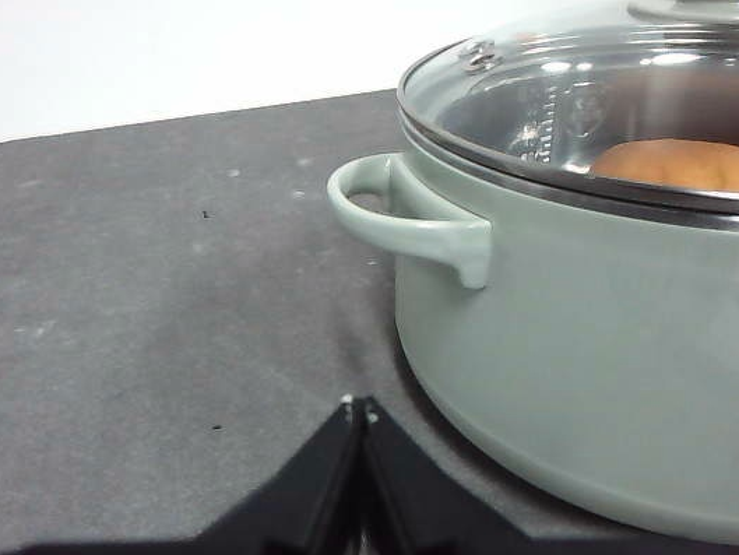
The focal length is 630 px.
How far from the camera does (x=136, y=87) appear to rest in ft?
2.308

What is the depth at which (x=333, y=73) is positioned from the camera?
751 millimetres

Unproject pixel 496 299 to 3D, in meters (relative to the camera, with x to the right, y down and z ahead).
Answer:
(0.042, 0.007, 0.212)

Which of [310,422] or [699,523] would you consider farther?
[310,422]

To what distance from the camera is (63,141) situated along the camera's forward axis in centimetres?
67.9

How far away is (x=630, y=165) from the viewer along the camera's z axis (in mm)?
283

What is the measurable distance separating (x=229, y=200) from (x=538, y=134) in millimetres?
280

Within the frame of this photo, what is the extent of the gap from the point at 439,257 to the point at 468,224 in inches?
0.56

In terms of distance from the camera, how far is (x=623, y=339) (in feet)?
0.618

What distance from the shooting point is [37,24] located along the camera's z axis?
653 millimetres

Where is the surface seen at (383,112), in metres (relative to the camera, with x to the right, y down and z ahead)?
(0.015, -0.178, 0.688)

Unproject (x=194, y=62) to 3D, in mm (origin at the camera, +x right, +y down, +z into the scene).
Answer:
(-193, -238, 706)

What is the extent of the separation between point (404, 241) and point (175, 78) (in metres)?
0.593

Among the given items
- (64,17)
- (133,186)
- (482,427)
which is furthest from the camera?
(64,17)

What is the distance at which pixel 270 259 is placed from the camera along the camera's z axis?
17.29 inches

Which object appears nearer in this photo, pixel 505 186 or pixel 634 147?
pixel 505 186

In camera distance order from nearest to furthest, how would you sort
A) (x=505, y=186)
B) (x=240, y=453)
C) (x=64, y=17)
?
(x=505, y=186) < (x=240, y=453) < (x=64, y=17)

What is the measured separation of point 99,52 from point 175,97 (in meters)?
0.086

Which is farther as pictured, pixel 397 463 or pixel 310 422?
pixel 310 422

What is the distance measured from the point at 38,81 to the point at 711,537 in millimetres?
722

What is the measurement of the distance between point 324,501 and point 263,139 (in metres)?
0.594

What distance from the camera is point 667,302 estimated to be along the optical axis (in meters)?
0.177

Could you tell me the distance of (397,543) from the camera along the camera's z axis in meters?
0.082
